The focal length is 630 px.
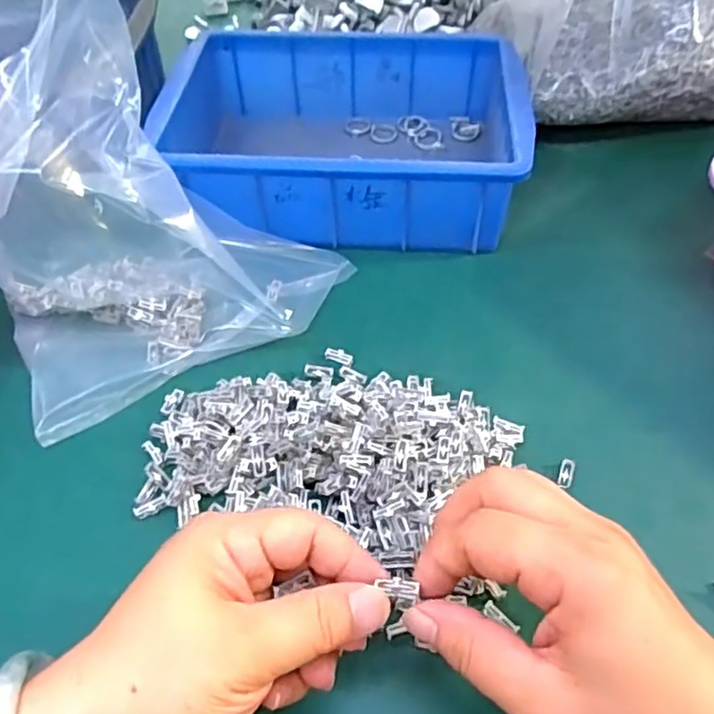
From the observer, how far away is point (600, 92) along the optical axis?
0.468 meters

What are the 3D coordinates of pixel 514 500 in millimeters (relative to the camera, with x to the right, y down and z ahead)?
(57, 51, 226)

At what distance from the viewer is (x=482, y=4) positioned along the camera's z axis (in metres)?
0.570

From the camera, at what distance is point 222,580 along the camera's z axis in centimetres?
21.1

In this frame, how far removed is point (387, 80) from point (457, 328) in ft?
0.778

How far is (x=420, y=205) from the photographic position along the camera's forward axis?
399mm

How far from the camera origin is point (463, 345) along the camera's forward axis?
373mm

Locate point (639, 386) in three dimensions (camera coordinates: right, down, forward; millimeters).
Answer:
(157, 16, 349)

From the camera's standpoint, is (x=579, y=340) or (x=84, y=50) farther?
(x=579, y=340)

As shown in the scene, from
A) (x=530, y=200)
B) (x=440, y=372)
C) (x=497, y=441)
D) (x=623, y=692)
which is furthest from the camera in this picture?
(x=530, y=200)

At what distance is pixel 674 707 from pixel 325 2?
608 mm

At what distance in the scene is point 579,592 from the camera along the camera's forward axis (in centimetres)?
19.2

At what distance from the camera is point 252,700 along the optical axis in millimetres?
201

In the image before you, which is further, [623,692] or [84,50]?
[84,50]

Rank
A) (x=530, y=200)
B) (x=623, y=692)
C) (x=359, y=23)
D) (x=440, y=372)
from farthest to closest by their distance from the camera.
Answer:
(x=359, y=23)
(x=530, y=200)
(x=440, y=372)
(x=623, y=692)

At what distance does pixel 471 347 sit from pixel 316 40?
0.278 meters

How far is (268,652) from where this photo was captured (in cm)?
20.1

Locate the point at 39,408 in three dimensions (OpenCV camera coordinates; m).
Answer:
(-0.172, 0.028, 0.342)

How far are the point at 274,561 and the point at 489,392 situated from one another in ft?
0.567

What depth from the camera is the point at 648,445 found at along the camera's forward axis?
13.02 inches

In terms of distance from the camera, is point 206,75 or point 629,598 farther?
point 206,75

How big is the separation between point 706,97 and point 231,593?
1.618 ft
